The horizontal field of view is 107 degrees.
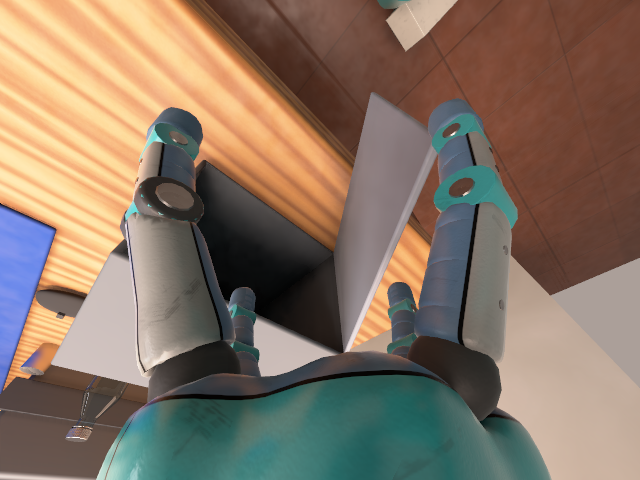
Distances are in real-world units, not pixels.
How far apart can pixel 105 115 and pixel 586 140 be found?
1.590 meters

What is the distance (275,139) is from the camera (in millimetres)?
288

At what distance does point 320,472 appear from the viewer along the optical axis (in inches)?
0.97

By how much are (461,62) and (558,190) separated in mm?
836

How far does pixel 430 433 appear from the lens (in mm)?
26

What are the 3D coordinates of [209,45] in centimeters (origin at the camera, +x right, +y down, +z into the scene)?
(-10.8, -19.1, 23.2)

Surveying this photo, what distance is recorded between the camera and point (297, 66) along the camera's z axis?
824 mm

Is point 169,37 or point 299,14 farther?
point 299,14

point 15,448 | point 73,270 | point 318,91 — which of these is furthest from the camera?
point 318,91

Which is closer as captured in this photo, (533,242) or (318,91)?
(318,91)

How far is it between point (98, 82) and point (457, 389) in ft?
1.248

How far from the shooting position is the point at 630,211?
124.3cm

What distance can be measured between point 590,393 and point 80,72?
1461 millimetres

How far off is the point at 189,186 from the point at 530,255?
188.9cm

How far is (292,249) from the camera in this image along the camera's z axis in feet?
1.283

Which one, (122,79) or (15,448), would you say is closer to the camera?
(122,79)

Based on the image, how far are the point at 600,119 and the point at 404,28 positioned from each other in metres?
0.937

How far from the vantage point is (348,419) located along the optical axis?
0.027 m

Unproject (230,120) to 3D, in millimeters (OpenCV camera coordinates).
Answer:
(-104, -138, 274)

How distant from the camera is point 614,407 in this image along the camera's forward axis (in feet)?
2.464

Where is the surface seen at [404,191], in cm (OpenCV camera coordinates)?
(5.4, -3.1, 15.1)

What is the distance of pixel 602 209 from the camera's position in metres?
1.231

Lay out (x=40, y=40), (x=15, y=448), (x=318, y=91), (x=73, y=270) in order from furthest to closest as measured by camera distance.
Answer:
(x=318, y=91) → (x=15, y=448) → (x=73, y=270) → (x=40, y=40)
